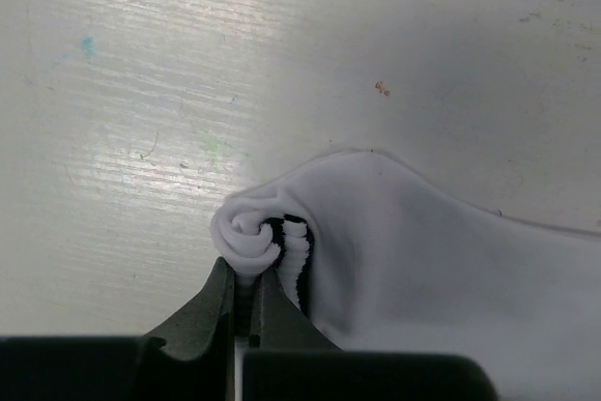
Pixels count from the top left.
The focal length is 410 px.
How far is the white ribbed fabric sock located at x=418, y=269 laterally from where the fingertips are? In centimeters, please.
About 7 cm right, I think.
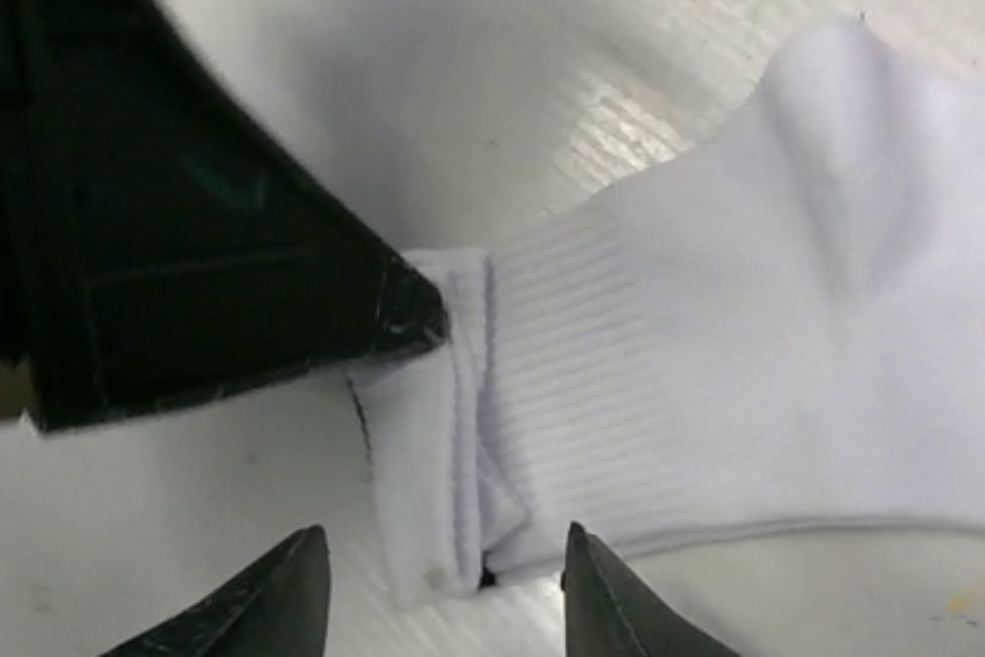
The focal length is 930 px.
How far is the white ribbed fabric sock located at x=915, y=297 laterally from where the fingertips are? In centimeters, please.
About 9 cm right, I think.
